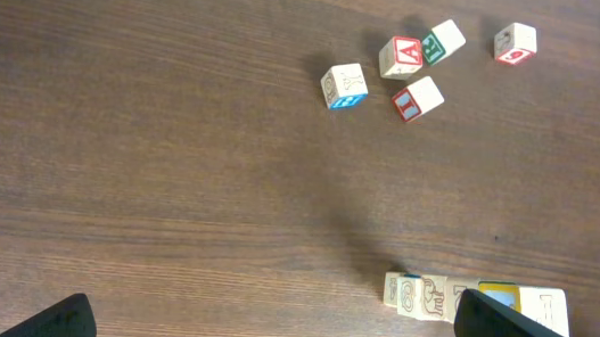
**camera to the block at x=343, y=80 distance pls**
approx. 34.0 centimetres

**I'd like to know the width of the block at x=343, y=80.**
approx. 3.9 centimetres

